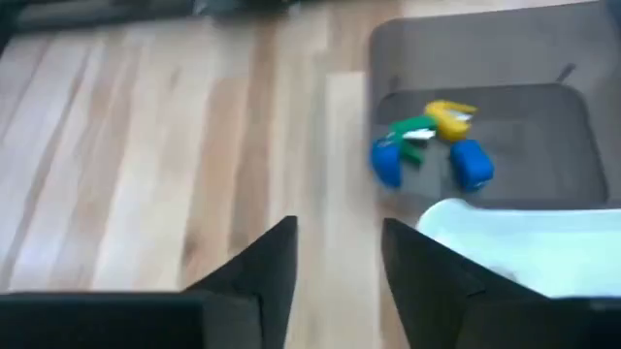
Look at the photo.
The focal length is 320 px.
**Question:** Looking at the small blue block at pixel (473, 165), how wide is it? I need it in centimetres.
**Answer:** 2.7

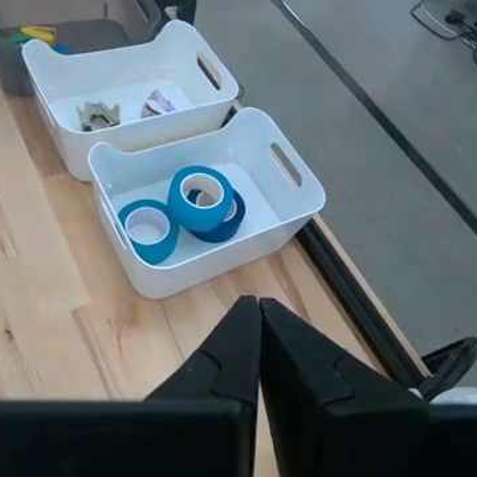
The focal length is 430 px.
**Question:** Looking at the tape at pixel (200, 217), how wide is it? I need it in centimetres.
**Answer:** 5.9

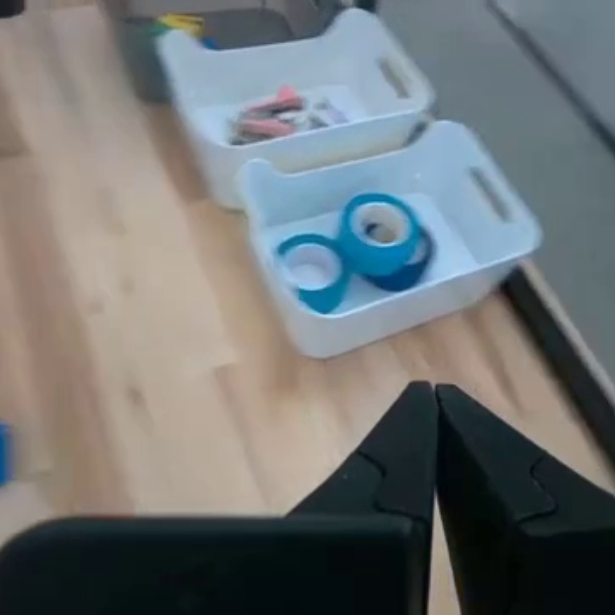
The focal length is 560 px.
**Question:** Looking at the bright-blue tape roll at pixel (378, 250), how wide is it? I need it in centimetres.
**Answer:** 6.0

